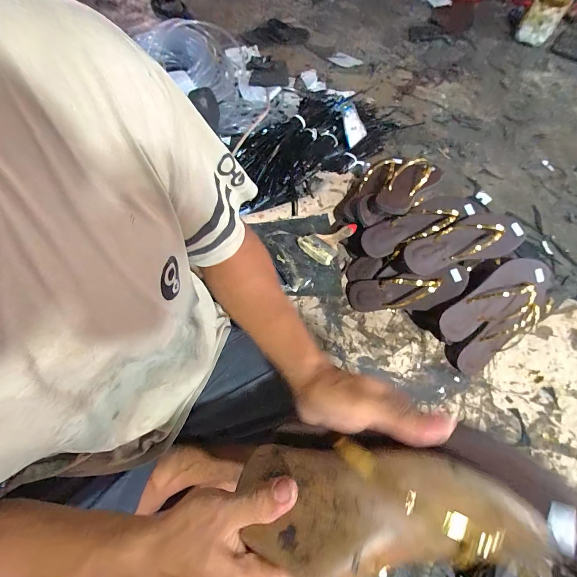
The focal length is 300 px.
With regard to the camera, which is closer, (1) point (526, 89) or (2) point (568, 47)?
(1) point (526, 89)

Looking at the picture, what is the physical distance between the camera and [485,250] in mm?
564

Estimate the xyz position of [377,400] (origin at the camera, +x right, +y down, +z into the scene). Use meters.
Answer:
(0.071, 0.089, 0.240)

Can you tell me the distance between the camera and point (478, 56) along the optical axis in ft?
3.636

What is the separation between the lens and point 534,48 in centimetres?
112.1

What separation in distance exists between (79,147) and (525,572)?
0.732 m

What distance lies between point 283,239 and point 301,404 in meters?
0.399

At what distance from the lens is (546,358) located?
0.652 meters

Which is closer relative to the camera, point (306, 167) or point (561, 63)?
point (306, 167)

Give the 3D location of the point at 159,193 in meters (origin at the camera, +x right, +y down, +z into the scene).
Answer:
(-0.091, -0.067, 0.212)

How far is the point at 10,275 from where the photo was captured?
0.512 ft

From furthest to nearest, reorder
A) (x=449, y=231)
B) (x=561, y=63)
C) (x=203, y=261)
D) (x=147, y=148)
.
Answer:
(x=561, y=63), (x=449, y=231), (x=203, y=261), (x=147, y=148)

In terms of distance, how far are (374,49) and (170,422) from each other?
1410 mm

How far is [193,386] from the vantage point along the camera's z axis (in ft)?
1.369

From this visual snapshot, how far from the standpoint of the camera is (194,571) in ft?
0.740

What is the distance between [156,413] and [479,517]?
35.8 centimetres

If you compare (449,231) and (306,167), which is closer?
(449,231)

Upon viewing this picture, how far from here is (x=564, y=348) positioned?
0.655 metres

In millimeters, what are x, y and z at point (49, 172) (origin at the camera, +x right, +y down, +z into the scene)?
(-125, -61, 158)

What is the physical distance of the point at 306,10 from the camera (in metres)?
1.280

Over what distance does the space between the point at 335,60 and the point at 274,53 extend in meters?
0.231

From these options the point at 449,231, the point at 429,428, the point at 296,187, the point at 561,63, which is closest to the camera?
the point at 429,428

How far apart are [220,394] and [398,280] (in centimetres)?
39.8
